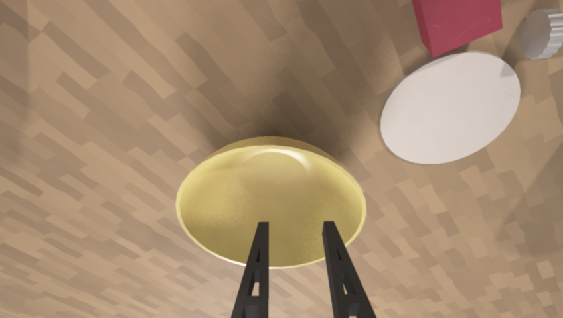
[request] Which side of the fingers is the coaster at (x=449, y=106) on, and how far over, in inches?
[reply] Right by 4.8 in.
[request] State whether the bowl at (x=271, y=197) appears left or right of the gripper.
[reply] Left.
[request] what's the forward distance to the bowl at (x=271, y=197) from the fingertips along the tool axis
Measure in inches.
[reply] Around 5.1 in.
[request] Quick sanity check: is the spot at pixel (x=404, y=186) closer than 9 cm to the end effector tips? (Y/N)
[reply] N.
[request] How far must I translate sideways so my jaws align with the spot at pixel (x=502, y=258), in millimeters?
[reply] Right by 252 mm.
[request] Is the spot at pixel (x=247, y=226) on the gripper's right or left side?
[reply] Left.
